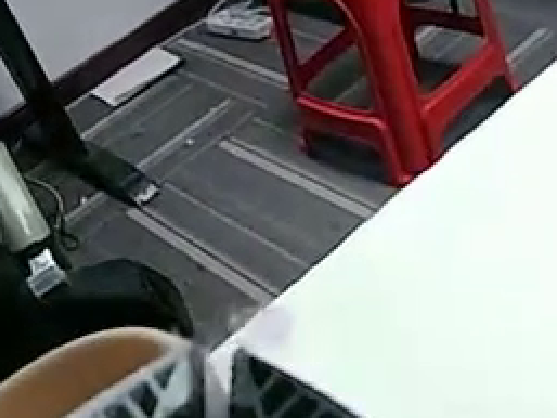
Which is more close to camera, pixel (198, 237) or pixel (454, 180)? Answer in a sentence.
Between pixel (198, 237) and pixel (454, 180), the one more in the foreground is pixel (454, 180).
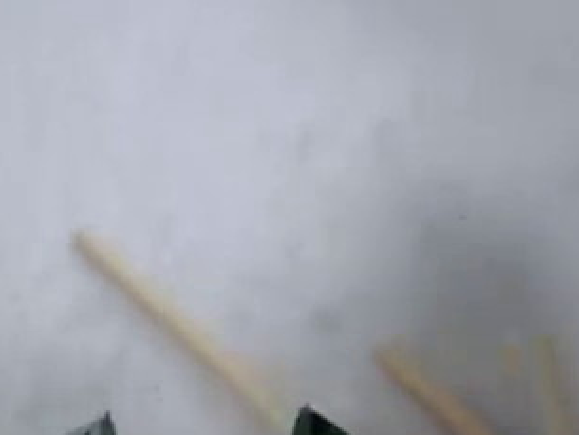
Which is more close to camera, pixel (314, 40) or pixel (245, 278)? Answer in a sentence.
Between pixel (314, 40) and pixel (245, 278), the one more in the foreground is pixel (245, 278).
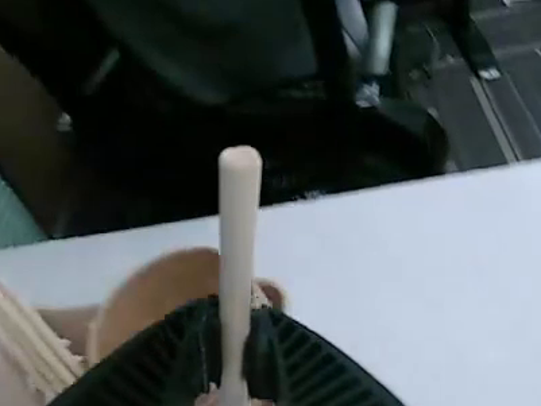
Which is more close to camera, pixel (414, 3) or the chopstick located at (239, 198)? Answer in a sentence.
Between pixel (414, 3) and the chopstick located at (239, 198), the one more in the foreground is the chopstick located at (239, 198).
